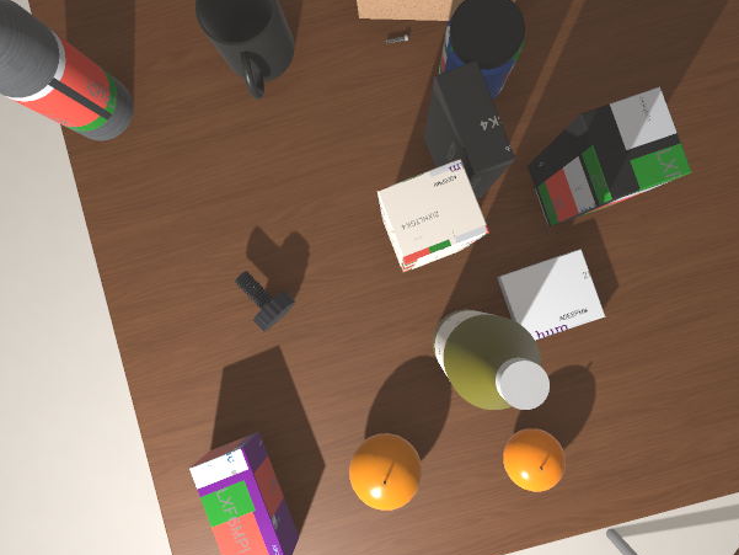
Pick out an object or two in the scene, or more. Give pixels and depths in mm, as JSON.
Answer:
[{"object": "jar", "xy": [485, 37], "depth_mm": 543}, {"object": "box", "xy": [467, 127], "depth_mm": 473}, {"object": "bottle", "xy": [491, 361], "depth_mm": 406}]

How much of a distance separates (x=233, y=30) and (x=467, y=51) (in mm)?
294

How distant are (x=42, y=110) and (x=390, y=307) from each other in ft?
1.336

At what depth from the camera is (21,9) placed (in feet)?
1.625

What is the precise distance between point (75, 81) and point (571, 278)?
54.4cm

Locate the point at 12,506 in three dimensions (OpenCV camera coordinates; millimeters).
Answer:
(-1002, 642, 1643)

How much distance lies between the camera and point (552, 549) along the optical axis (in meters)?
1.569

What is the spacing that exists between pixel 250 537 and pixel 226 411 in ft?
0.456

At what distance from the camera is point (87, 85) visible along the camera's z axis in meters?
0.583

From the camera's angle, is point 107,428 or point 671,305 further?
point 107,428

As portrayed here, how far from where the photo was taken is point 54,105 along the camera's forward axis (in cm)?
56.4

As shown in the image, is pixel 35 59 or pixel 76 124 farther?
pixel 76 124

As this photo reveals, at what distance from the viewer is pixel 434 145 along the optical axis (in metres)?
0.612

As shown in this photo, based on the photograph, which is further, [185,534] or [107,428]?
[107,428]

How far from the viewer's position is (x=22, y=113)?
167.3cm

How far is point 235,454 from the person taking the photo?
59.8 centimetres

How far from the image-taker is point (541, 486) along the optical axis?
1.956 feet

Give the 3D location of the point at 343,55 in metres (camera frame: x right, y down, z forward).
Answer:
(-0.030, -0.257, 0.672)
